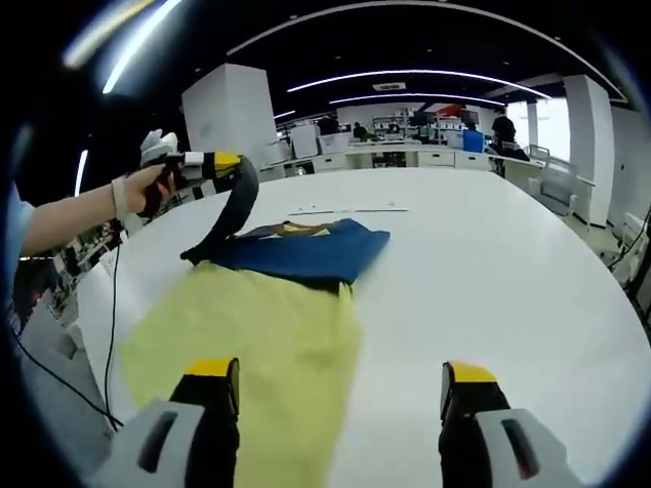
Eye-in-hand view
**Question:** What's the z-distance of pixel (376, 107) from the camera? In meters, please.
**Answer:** 5.288 meters

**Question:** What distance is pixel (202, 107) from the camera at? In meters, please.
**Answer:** 2.232 meters

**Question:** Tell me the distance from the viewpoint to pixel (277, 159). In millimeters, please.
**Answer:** 2499 millimeters

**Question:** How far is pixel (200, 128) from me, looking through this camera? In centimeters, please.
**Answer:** 239.1 centimeters

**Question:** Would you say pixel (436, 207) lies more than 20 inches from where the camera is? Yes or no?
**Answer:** no

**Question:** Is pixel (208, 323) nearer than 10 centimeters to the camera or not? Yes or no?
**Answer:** no

